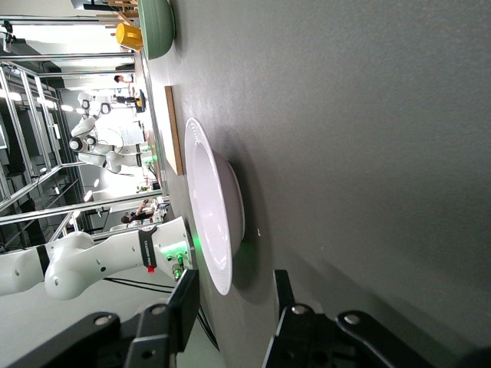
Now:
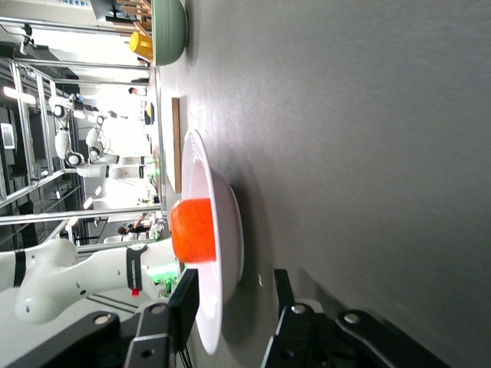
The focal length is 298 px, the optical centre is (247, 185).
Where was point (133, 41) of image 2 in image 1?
[119, 33]
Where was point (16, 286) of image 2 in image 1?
[44, 274]
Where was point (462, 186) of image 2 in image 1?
[359, 144]
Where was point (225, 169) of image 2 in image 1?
[223, 149]
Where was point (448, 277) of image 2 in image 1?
[358, 197]
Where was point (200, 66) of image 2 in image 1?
[191, 57]
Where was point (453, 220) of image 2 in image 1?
[357, 164]
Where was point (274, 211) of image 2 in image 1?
[263, 177]
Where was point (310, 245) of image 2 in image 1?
[289, 196]
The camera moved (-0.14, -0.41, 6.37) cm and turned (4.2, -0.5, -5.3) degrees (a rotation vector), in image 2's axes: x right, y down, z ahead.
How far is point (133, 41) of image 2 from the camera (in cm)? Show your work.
Match in image 1: (119, 33)
Lens distortion: small
Without the rotation = (119, 33) rotated by (-4.2, 0.5, 5.3) degrees = (139, 50)
Shift in y = 50 - 41 = 9 px, too small to triangulate
Depth ≈ 93.3 cm
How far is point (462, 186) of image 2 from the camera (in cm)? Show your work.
Match in image 1: (359, 144)
Lens distortion: small
Without the rotation = (359, 144) rotated by (-4.2, 0.5, 5.3) degrees = (364, 177)
Shift in x = 364 - 462 = -98 px
Pixels from centre = 364 - 247 = 117 px
Depth = (focal length × move right - pixels from centre × move ahead) / shift = (298 × (-0.14) - 117 × 6.37) / (-98) = (-41.72 - 745.29) / (-98) = -787.01 / (-98) = 8.0 cm
